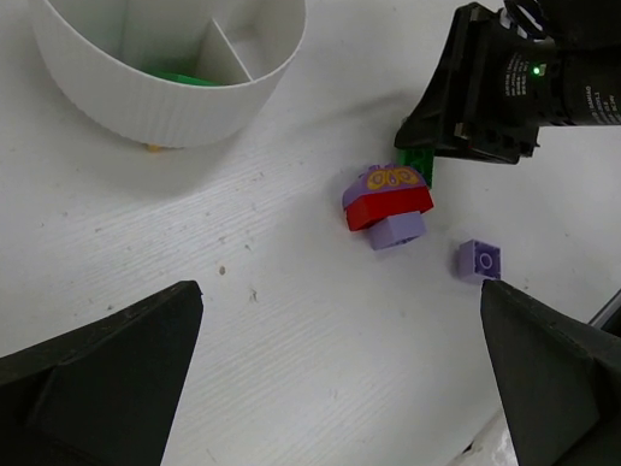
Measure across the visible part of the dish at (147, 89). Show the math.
Real size: about 14.2 cm
Opposite edges: (39, 45), (300, 45)
Size in the image = 300 - 39 = 261 px
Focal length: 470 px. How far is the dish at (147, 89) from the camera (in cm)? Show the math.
Depth = focal length * real size / size in the image = 470 * 14.2 / 261 = 25.6 cm
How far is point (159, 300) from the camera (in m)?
0.12
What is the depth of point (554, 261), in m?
0.48
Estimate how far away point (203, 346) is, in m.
0.30
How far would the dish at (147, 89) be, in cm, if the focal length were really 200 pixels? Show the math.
Depth = focal length * real size / size in the image = 200 * 14.2 / 261 = 10.9 cm
